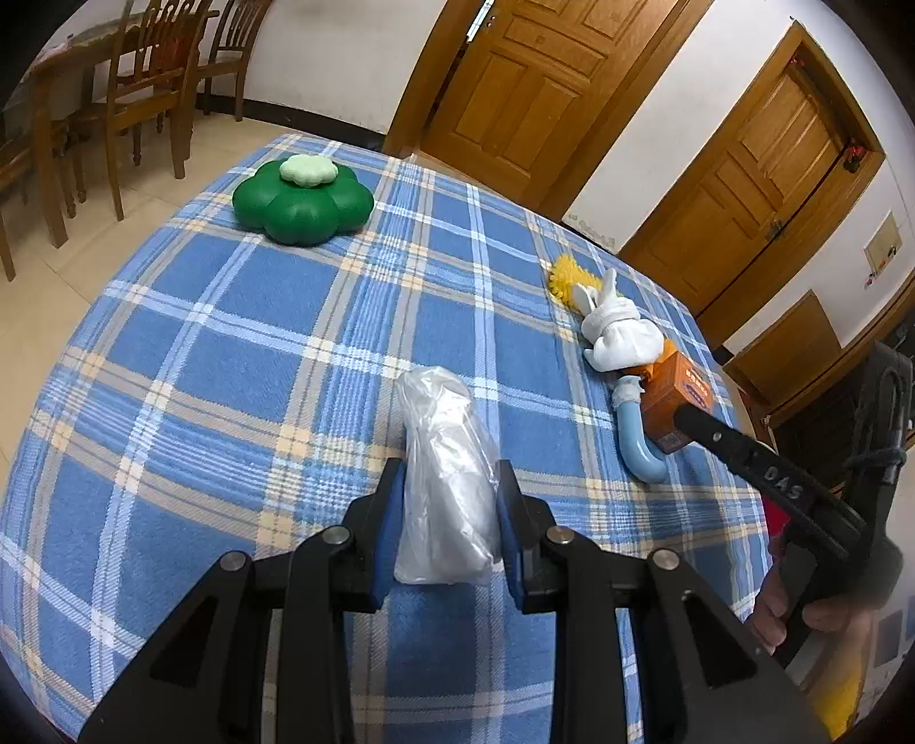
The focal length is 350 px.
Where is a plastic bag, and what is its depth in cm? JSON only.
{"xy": [449, 538], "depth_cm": 9.5}
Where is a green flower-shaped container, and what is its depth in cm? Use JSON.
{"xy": [297, 215], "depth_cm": 17.2}
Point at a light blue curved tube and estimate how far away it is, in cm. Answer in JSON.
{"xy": [643, 463], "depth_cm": 17.9}
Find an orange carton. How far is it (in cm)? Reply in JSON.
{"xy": [678, 383], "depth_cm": 18.9}
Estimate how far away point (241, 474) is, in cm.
11.3
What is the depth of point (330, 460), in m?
0.131
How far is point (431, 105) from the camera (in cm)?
143.7
